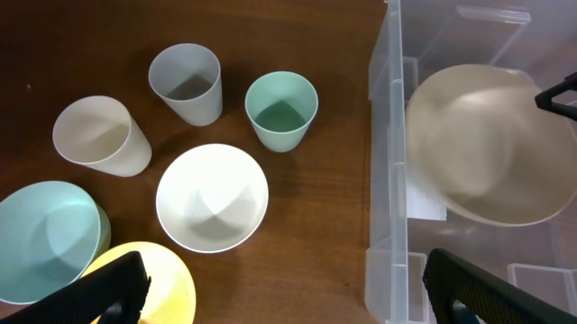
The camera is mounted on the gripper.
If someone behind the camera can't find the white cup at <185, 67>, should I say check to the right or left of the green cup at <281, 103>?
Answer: Left
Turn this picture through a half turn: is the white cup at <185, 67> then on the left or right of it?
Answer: Right
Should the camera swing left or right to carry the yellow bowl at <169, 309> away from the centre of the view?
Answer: Right
